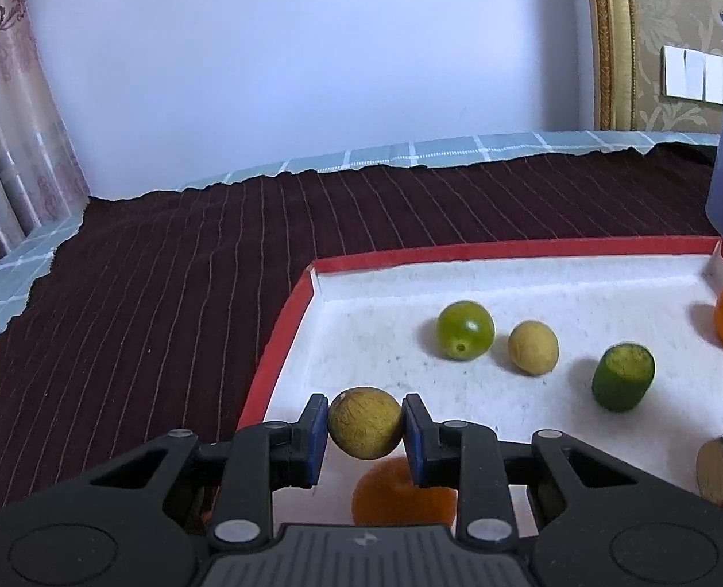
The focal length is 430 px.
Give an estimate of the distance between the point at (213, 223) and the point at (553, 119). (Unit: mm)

646 millimetres

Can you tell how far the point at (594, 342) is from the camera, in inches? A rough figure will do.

9 inches

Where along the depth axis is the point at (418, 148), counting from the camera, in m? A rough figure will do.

0.55 metres

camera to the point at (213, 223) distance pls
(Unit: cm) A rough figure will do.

46 centimetres

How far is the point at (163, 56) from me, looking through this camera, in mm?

750 millimetres

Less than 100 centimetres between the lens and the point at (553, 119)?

yes

